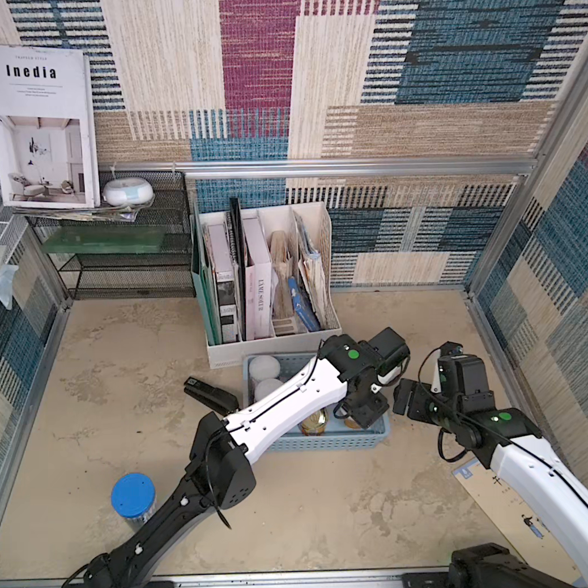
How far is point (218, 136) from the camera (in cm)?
92.0
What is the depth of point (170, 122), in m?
0.893
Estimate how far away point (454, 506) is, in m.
0.857
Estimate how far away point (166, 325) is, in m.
1.162
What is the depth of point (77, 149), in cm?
79.9
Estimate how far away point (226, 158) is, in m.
0.962
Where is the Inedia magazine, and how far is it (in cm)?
(46, 118), 78.2 cm
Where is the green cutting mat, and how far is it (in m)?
(69, 239), 0.994 m
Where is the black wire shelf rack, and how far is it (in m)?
(145, 257), 1.180 m
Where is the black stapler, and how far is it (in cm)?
(218, 399), 96.1 cm
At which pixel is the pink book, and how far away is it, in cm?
(257, 249), 96.4 cm
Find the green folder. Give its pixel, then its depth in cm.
(205, 281), 86.7 cm
